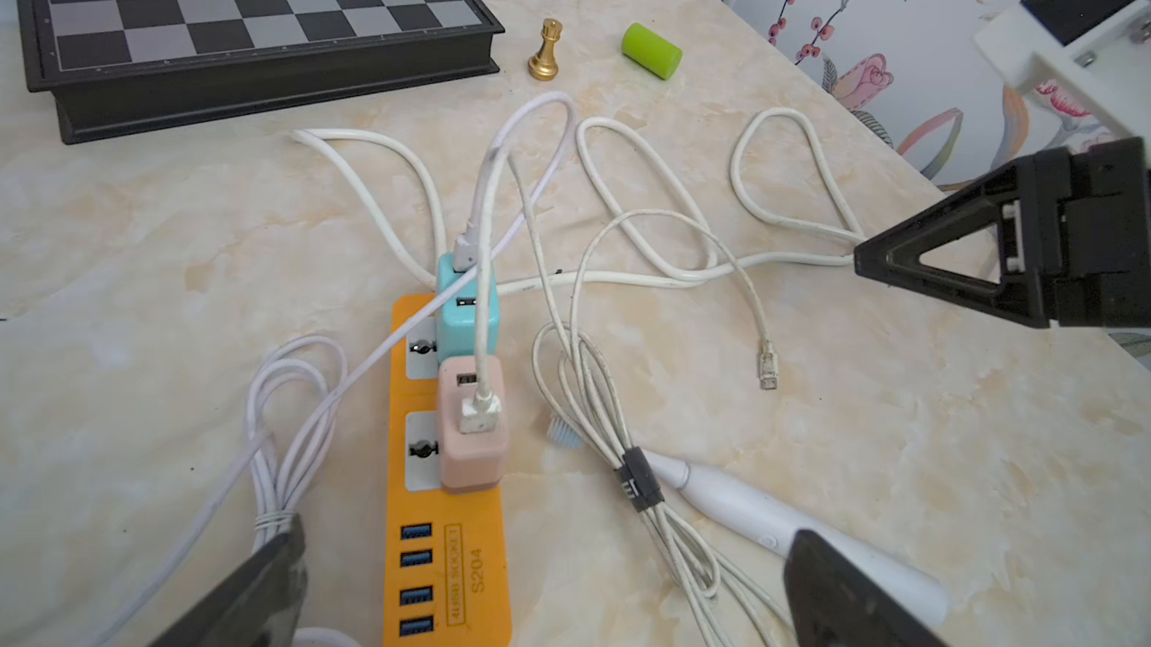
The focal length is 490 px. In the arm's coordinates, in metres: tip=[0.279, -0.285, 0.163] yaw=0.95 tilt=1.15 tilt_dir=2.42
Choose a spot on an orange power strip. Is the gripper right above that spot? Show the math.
Orange power strip: pixel (446, 584)
Going straight down, the gripper lands at: (479, 627)
Offset right in the image ≈ -0.014 m
Offset up in the image ≈ 0.013 m
Image right, in the arm's axes = (cos(yaw), sin(yaw)) = (cos(0.95), sin(0.95)) = (0.582, 0.813)
Image up, in the arm's axes = (-sin(yaw), cos(yaw)) = (-0.813, 0.582)
Move = offset right * image right + offset up * image up = -0.014 * (0.582, 0.813) + 0.013 * (-0.813, 0.582) = (-0.019, -0.004) m
New position = tip + move = (0.279, -0.285) + (-0.019, -0.004) = (0.260, -0.289) m
Distance to move = sqrt((-0.019)^2 + (-0.004)^2) = 0.019 m
Lined up (within 0.02 m)? 0.019 < 0.02, so yes
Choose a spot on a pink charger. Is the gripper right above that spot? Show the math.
Pink charger: pixel (471, 441)
Going straight down, the gripper lands at: (479, 627)
Offset right in the image ≈ -0.012 m
Offset up in the image ≈ 0.051 m
Image right, in the arm's axes = (cos(yaw), sin(yaw)) = (cos(0.95), sin(0.95)) = (0.582, 0.813)
Image up, in the arm's axes = (-sin(yaw), cos(yaw)) = (-0.813, 0.582)
Move = offset right * image right + offset up * image up = -0.012 * (0.582, 0.813) + 0.051 * (-0.813, 0.582) = (-0.048, 0.020) m
New position = tip + move = (0.279, -0.285) + (-0.048, 0.020) = (0.231, -0.265) m
Distance to move = sqrt((-0.048)^2 + 0.020^2) = 0.052 m
Lined up (within 0.02 m)? 0.052 >= 0.02, so no
